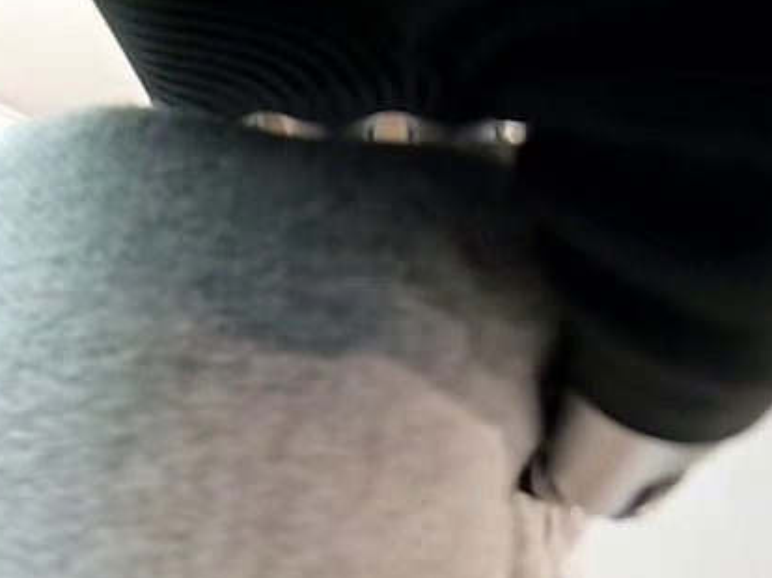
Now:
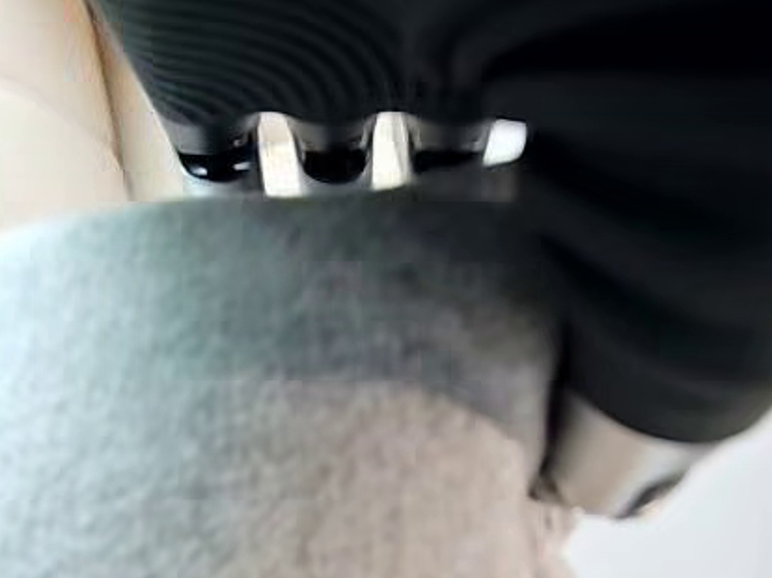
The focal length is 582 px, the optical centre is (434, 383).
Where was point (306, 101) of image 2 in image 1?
on the gripper
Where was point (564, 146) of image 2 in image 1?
on the gripper
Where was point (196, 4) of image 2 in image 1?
on the gripper
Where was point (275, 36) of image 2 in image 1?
on the gripper
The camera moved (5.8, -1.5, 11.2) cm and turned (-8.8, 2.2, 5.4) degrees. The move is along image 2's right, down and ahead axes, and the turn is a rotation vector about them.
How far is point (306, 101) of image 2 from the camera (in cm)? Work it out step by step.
Match in image 1: it moves with the camera, so can't triangulate
Depth: about 8.3 cm
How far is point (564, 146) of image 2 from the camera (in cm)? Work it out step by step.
Match in image 1: it moves with the camera, so can't triangulate
Depth: about 6.0 cm
